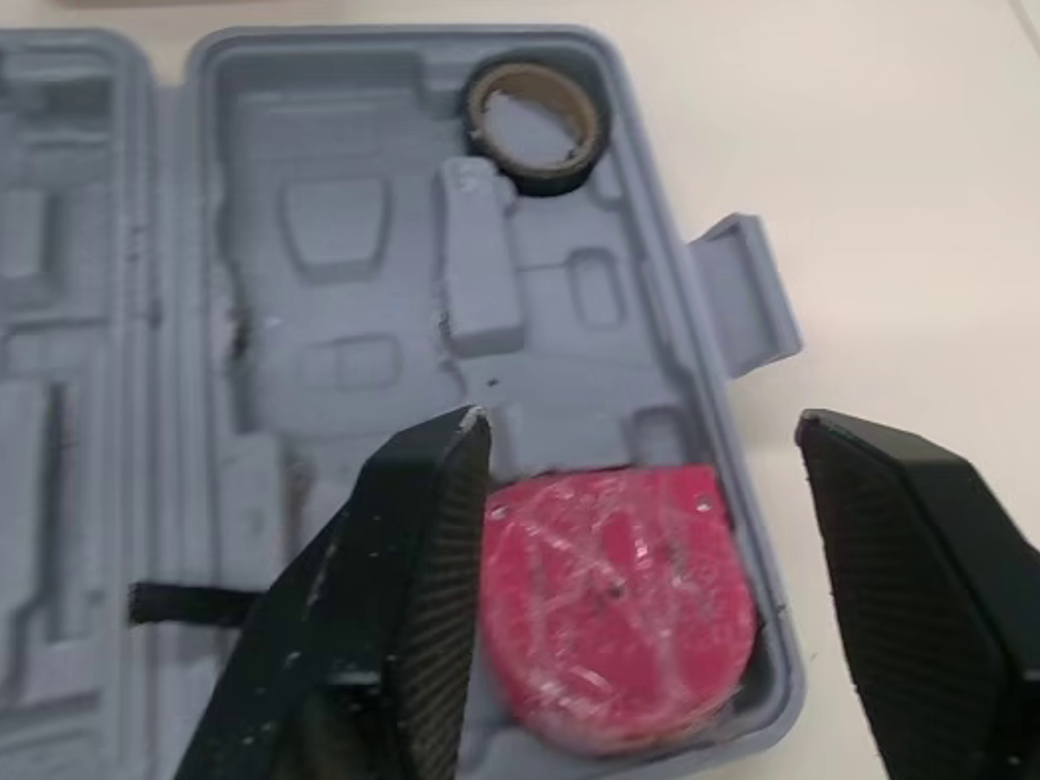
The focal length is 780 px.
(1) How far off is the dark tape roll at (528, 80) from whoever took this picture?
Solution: 9.0in, roughly.
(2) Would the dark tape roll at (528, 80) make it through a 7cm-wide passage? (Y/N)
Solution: Y.
